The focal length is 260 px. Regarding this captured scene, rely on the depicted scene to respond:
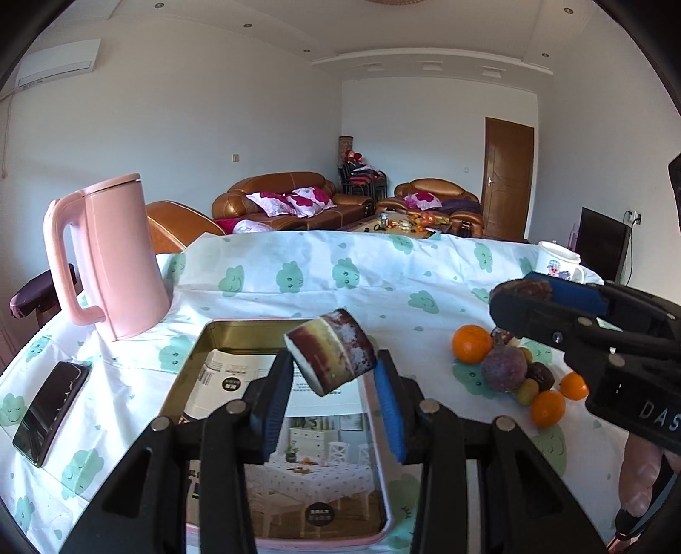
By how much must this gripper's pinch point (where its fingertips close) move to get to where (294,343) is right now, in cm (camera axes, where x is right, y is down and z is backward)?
(-1.5, -1.4, 2.8)

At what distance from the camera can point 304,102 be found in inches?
125.03

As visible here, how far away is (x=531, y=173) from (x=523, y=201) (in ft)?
1.720

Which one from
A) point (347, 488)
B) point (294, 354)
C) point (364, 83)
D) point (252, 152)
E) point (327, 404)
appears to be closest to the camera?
point (294, 354)

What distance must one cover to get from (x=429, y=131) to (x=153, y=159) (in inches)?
157.75

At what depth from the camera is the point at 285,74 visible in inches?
105.40

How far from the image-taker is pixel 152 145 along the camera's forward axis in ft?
5.388

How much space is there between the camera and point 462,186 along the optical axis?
3.677 m

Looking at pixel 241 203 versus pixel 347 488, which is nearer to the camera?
pixel 347 488

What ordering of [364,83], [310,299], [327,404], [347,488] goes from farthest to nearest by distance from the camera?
1. [364,83]
2. [310,299]
3. [327,404]
4. [347,488]

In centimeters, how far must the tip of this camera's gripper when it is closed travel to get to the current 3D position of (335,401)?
10.5

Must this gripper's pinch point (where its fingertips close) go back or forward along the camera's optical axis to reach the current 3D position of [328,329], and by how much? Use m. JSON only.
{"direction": "back", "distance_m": 0.024}

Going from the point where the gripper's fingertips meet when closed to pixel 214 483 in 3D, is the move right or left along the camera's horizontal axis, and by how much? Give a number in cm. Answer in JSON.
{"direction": "left", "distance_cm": 2.8}

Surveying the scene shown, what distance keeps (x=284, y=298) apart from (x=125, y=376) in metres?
0.252

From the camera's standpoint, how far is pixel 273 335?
0.262 meters

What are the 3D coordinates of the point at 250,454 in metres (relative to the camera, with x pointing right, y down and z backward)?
(-0.025, 0.049, -0.065)

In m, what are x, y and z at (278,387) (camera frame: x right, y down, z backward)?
(-0.020, 0.035, -0.091)

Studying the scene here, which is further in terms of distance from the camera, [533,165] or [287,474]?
[533,165]

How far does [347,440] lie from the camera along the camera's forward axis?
180mm

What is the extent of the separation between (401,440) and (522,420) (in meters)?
0.204

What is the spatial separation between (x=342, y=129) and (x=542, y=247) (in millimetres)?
4845

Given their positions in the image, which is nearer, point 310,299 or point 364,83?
point 310,299

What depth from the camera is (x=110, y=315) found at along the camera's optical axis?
0.255m

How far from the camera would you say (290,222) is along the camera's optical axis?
7.523ft

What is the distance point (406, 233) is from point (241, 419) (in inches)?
79.86

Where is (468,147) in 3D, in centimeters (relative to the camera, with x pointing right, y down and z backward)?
(222.4, -237.1, -337.8)

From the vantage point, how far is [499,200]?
3506 mm
